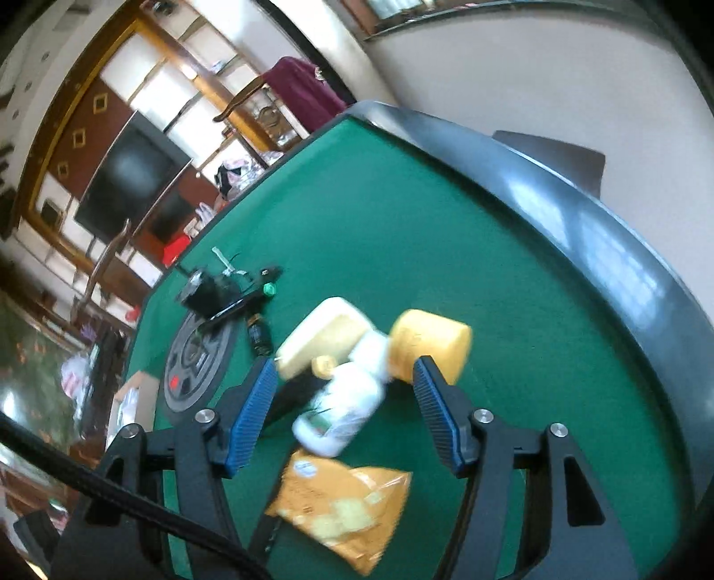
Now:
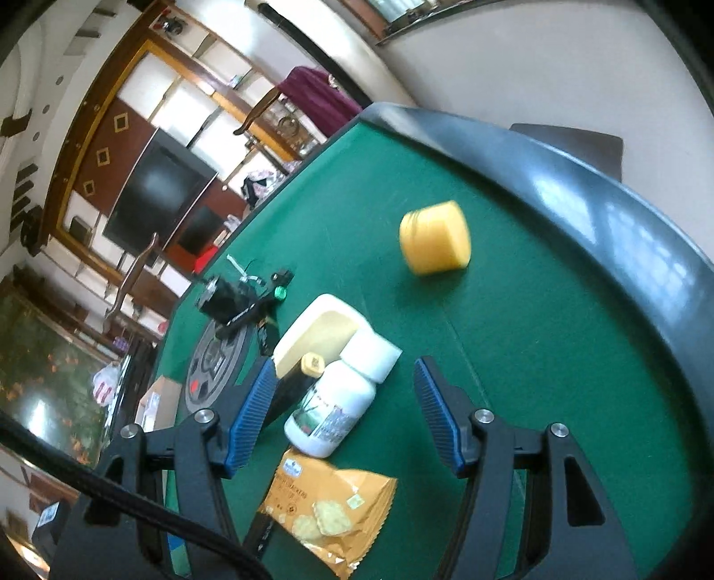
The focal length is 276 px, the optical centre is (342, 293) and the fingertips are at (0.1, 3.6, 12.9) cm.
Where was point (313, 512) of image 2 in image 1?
[332, 511]
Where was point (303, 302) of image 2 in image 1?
[295, 299]
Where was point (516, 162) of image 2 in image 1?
[496, 168]
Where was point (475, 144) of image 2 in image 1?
[458, 148]
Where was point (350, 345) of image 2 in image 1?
[359, 347]
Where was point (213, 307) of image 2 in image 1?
[197, 302]
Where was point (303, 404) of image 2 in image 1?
[313, 406]
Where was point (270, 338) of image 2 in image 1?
[263, 336]
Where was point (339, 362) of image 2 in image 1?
[349, 364]
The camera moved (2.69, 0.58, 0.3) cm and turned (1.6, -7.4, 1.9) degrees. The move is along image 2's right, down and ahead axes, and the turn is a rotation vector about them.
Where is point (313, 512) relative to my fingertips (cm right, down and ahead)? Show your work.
In image 1: (332, 511)
Lens distortion: too large to triangulate
Estimated depth ≈ 10.2 cm
Right of the camera ≈ -1.4 cm
Down from the camera ≈ 10.6 cm
Offset = (right, down, depth) - fingertips = (-1.4, 10.6, 10.2) - (0.1, 3.6, 12.9) = (-1.5, 7.0, -2.7) cm
Would the fingertips close on that exact spot? no
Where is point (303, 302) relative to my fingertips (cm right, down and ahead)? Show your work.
In image 1: (295, 299)
Lens distortion: small
Corrected for the turn = (295, 299) rotated by (-1.6, 7.4, -1.9) degrees = (331, 308)
Shift in x = 331 - 303 = 28 px
Pixels from centre = 331 - 342 = -11 px
Depth = (focal length · move right - pixels from centre · move ahead) / shift = (276 · 2.69 - (-11) · 0.3) / 28 = (742.44 - (-3.3)) / 28 = 745.74 / 28 = 26.6 cm
Right of the camera = (x - centre x) · depth / focal length = (303 - 342) · 26.6 / 276 = -3.8 cm
Down from the camera = (y - centre y) · depth / focal length = (302 - 293) · 26.6 / 276 = 0.9 cm
Offset = (right, down, depth) - fingertips = (-3.8, 0.9, 26.6) - (0.1, 3.6, 12.9) = (-3.9, -2.7, 13.7) cm
Would the fingertips close on that exact spot? no
